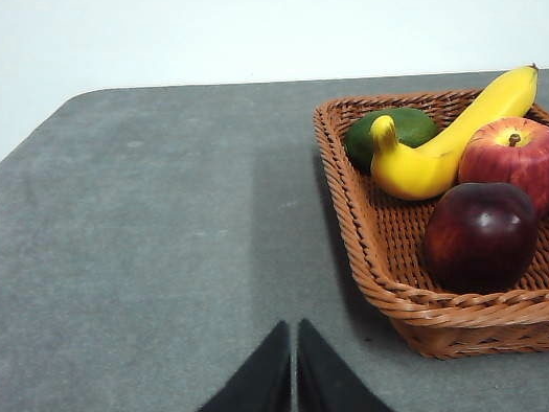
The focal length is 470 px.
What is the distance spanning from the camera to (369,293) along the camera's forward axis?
0.218 metres

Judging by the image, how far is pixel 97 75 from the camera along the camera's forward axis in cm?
69.9

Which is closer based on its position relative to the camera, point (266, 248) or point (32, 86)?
point (266, 248)

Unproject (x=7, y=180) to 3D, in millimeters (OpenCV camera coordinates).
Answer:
(-254, -24, 468)

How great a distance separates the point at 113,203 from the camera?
42.0 cm

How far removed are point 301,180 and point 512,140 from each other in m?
0.184

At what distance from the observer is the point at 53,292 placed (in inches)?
12.70

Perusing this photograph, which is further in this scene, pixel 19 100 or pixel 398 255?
pixel 19 100

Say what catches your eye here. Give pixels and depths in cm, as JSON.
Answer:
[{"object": "plum", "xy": [479, 234], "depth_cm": 25.4}, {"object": "banana", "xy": [443, 145], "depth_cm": 36.5}, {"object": "wicker basket", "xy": [443, 319], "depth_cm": 20.4}, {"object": "red apple", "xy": [512, 157], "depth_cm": 30.7}, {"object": "green fruit", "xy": [414, 127], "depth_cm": 39.6}]

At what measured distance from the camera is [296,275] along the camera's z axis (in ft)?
1.063

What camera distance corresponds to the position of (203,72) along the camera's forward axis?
0.703 meters

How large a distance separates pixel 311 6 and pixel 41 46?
0.374 m

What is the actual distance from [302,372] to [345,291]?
0.206m

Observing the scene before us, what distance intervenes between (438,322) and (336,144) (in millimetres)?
184

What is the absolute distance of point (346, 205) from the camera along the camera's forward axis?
0.924 feet

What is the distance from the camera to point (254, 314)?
29.4 centimetres

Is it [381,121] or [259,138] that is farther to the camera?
[259,138]

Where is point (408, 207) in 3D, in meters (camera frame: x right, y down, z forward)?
(0.106, 0.001, 0.373)
